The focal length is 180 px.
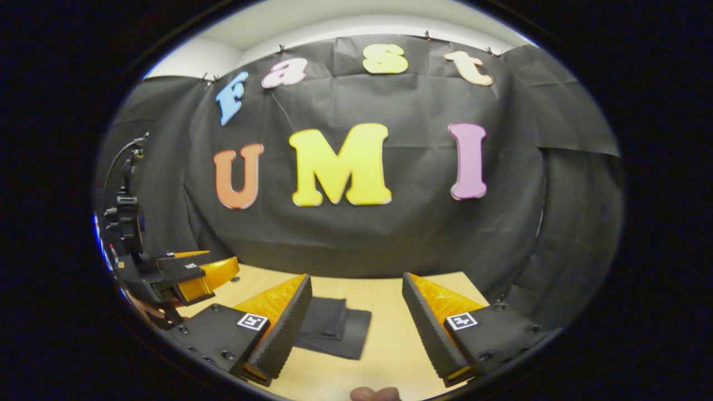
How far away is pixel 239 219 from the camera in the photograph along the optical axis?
2.160ft

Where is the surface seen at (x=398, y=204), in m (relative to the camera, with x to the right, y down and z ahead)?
(0.140, -0.004, 0.597)

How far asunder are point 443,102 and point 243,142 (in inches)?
33.52

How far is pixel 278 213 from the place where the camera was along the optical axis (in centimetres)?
64.7

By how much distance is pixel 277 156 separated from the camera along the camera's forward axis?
624 mm

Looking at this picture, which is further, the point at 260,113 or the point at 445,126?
the point at 260,113

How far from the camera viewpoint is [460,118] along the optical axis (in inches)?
20.26

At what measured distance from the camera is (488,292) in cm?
61.0

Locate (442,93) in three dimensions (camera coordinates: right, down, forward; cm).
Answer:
(34.1, -50.8, 51.8)

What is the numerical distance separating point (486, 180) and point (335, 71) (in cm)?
80.4

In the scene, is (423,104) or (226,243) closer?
(423,104)

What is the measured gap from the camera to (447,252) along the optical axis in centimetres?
61.5

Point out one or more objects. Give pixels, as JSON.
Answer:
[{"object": "table", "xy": [384, 345]}]

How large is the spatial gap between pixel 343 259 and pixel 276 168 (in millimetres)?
481

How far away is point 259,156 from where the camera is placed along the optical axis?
0.63 m

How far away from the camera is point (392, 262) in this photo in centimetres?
65.1

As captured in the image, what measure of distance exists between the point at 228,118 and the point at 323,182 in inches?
25.04
